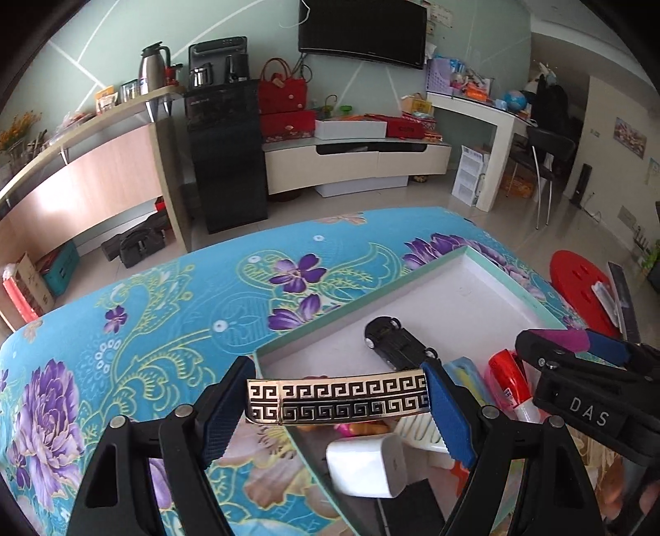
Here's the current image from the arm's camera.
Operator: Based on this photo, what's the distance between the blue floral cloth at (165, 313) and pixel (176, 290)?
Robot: About 36mm.
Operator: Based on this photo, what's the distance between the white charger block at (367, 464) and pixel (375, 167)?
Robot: About 1496mm.
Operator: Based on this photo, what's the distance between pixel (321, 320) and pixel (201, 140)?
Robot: About 1051mm.
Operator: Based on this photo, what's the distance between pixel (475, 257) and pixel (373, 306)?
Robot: About 166mm.
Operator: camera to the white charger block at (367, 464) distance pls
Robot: About 125mm.
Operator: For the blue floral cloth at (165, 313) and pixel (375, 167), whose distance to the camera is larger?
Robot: Pixel (375, 167).
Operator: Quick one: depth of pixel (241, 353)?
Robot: About 225mm.
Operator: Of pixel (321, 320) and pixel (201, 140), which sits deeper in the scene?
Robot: Pixel (201, 140).
